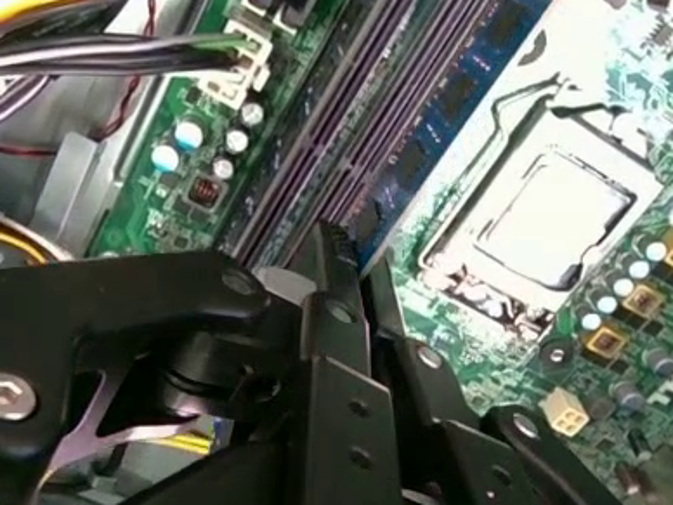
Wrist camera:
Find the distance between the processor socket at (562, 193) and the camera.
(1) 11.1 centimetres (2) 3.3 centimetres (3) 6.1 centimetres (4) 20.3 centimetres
(4)
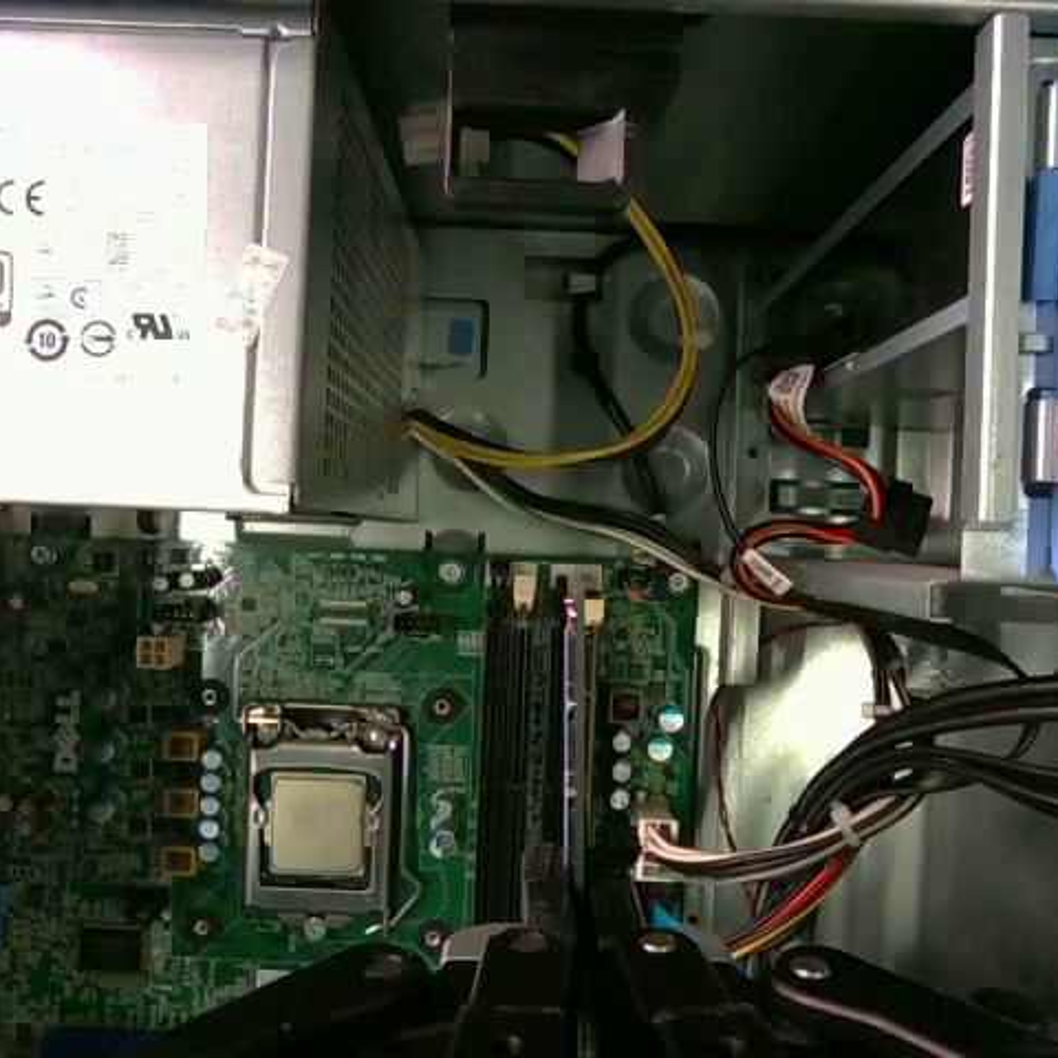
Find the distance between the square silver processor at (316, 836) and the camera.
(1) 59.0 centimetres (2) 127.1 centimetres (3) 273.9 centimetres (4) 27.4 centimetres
(4)
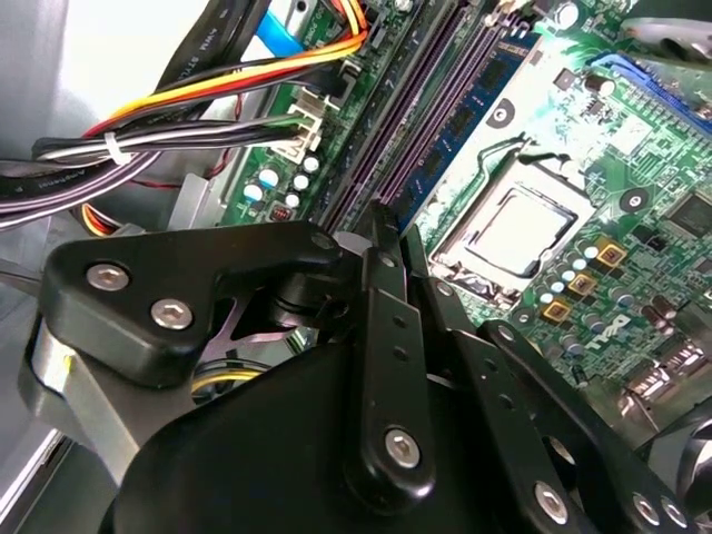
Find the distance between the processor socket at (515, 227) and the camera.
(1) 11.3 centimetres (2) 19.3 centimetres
(2)
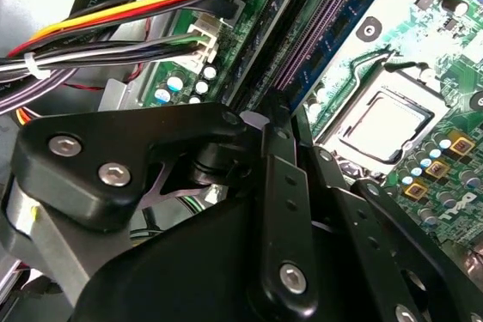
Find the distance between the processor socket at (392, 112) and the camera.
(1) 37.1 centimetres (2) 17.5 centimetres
(2)
